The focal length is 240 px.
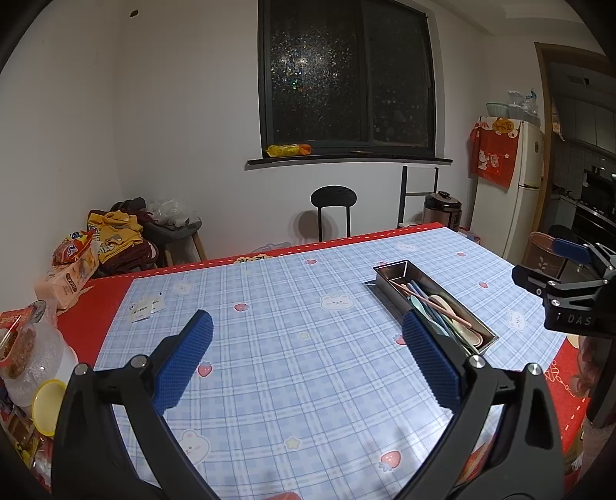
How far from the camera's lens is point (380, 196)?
5.128ft

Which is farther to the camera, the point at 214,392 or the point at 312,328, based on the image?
the point at 312,328

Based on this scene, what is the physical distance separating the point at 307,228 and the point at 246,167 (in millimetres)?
532

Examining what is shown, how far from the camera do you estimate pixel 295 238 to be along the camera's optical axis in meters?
1.486

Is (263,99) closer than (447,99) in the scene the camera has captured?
Yes

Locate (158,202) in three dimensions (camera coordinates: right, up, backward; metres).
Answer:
(-0.772, 0.230, -1.033)

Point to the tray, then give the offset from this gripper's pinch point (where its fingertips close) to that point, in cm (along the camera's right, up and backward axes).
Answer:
(389, 271), offset (18.0, -2.1, -37.5)

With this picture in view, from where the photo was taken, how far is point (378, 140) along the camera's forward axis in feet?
5.022

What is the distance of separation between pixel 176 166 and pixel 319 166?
822 mm

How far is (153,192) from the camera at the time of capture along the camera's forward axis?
109.0 cm

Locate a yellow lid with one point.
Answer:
[46, 404]

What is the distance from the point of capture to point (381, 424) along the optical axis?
0.226 m

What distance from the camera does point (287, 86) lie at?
1188 mm

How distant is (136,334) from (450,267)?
0.747m

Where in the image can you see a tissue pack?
(66, 285)

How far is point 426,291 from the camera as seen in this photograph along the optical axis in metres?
0.446

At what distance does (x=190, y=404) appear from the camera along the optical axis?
248 millimetres

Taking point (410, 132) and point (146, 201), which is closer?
point (146, 201)

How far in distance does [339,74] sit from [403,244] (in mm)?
1251

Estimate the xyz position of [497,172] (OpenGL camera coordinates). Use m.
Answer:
(1.496, 0.584, -1.364)
